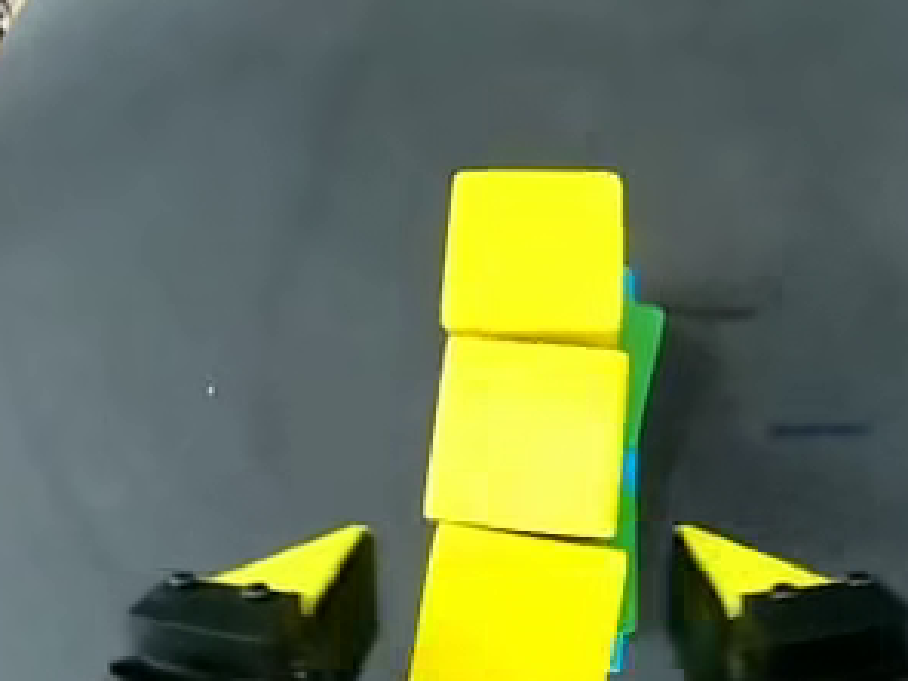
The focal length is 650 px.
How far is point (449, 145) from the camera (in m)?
0.219
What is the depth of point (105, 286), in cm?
20.8
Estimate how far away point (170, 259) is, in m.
0.210
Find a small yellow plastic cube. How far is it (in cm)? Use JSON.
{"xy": [529, 446], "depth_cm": 10.0}
